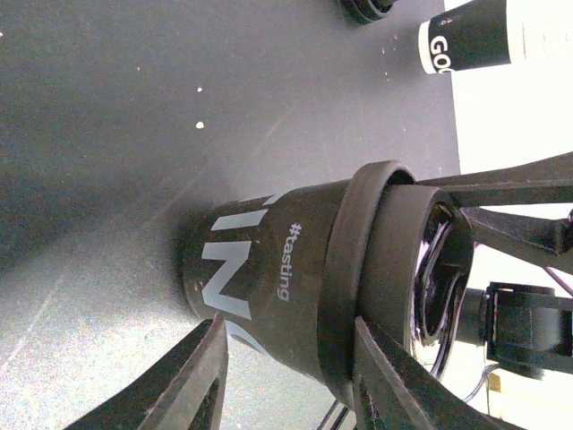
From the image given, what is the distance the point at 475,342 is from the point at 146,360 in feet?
1.16

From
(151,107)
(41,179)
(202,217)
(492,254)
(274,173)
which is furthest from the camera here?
(492,254)

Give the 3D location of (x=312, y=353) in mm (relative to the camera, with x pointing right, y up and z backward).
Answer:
(7, -38, -97)

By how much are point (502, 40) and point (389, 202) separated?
37.6 cm

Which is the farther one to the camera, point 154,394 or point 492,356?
point 492,356

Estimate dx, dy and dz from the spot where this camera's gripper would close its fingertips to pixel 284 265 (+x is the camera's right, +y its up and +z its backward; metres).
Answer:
(-0.002, 0.019, -0.009)

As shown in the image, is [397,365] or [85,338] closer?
[397,365]

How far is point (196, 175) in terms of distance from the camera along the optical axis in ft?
0.56

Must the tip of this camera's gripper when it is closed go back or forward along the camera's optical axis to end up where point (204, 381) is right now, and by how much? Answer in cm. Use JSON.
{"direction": "back", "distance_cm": 2.6}

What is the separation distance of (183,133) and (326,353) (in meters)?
0.12

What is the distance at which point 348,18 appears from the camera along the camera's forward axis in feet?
0.94

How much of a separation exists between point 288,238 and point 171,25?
119 millimetres

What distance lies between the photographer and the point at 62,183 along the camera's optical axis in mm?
124

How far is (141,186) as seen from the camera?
0.486 feet

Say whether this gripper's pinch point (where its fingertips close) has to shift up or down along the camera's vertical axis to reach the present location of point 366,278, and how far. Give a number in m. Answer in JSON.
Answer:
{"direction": "up", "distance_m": 0.017}

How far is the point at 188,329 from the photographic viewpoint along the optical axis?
16.7 centimetres

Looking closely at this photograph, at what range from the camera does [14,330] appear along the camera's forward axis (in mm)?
113

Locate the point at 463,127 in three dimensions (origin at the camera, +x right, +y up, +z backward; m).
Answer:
(0.298, 0.152, -0.592)

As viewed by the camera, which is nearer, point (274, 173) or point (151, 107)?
point (151, 107)

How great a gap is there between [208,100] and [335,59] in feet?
0.45

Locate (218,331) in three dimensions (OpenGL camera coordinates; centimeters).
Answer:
(-1.7, -2.7, -8.4)

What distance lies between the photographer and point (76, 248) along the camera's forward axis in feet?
0.42

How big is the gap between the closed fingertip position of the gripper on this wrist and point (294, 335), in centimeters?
0.6

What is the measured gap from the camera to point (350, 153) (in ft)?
0.95

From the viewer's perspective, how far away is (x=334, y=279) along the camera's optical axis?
93 millimetres

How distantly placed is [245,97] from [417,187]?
0.405 ft

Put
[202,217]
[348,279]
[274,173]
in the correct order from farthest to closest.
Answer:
[274,173], [202,217], [348,279]
